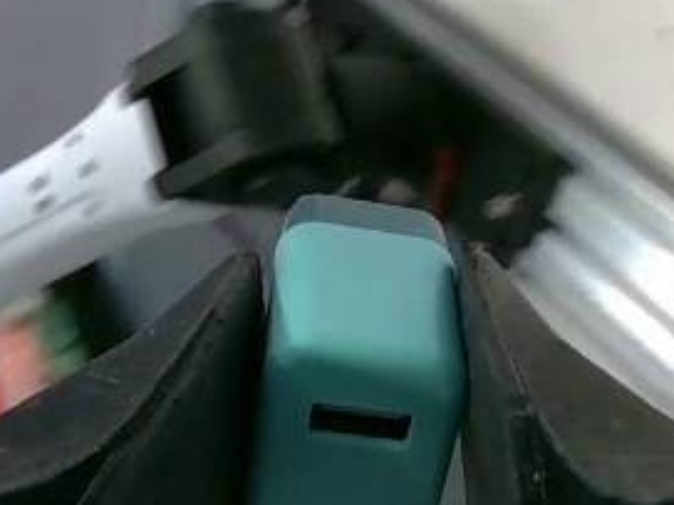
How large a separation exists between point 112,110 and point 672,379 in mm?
264

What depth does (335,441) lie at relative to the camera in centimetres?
11.7

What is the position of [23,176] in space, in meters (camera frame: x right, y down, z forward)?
(-0.139, -0.034, 0.440)

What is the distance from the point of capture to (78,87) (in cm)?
74.7

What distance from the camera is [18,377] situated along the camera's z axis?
82.9 cm

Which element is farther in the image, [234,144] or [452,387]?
[234,144]

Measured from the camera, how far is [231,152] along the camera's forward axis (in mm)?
388

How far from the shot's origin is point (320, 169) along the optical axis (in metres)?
0.423

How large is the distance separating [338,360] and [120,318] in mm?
730

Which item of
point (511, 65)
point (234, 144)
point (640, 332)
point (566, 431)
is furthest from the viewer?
point (511, 65)

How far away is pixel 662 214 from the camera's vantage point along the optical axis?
397 mm

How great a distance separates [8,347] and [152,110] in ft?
1.601

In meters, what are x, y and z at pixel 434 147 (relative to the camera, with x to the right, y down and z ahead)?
(0.049, -0.052, 0.478)

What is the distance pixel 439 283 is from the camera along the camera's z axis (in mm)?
127

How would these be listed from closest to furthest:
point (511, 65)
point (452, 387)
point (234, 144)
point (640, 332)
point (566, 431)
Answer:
point (566, 431), point (452, 387), point (234, 144), point (640, 332), point (511, 65)

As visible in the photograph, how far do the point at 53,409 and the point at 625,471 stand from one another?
5.0 centimetres

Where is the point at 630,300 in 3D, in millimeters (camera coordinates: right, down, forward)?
(126, 20, 416)

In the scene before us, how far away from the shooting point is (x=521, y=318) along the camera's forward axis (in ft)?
0.370

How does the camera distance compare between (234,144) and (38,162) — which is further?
(38,162)

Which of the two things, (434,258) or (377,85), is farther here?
(377,85)

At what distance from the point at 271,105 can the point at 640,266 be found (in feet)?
0.557

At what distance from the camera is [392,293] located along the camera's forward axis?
4.82 inches

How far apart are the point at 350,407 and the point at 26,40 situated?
649 mm
